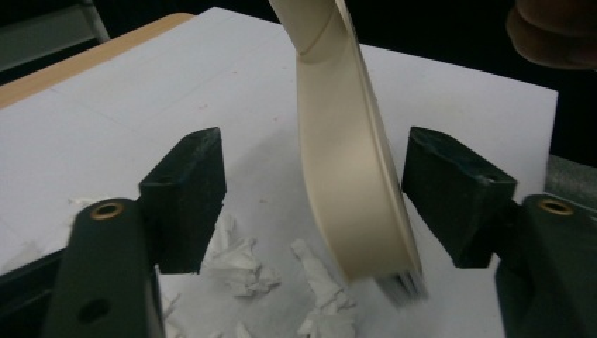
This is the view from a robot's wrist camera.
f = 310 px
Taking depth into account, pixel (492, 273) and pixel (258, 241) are 15.4 centimetres apart.
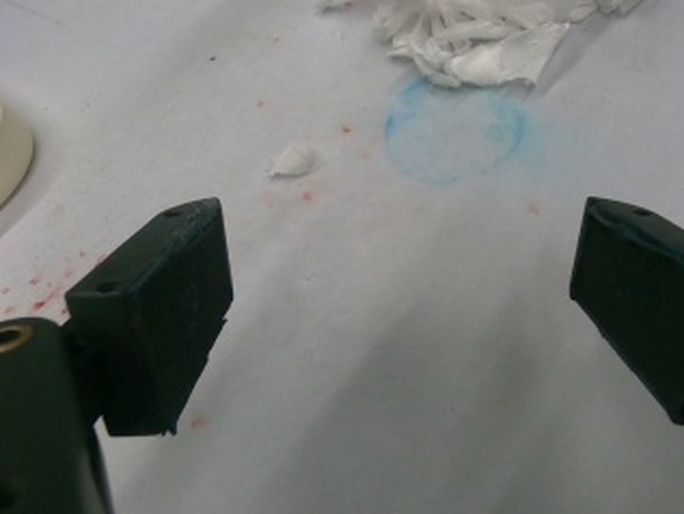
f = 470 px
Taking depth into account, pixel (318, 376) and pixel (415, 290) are 3.5 centimetres apart.
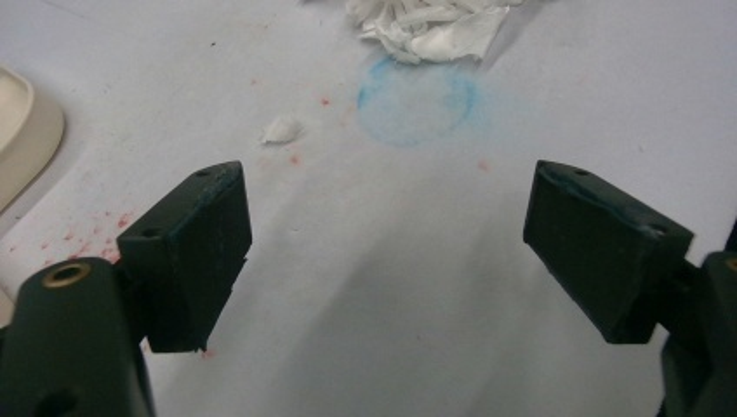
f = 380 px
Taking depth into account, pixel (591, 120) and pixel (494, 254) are 5.8 centimetres apart.
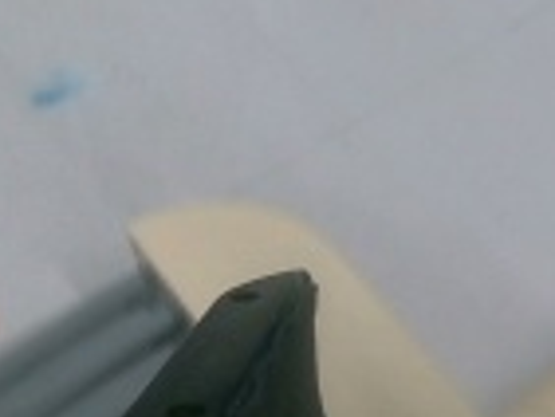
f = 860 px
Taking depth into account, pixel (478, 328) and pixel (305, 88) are 7.7 centimetres apart.
